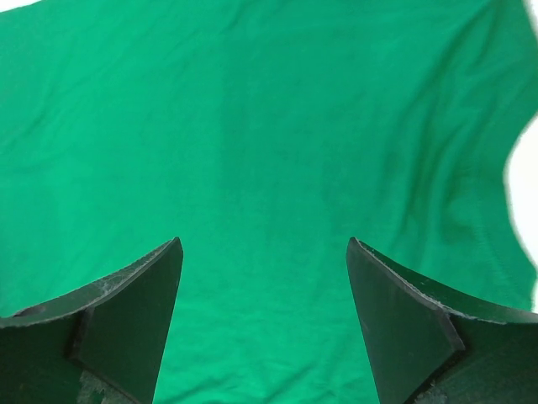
gripper approach offset of the green cloth at pixel (261, 130): 14.1 cm
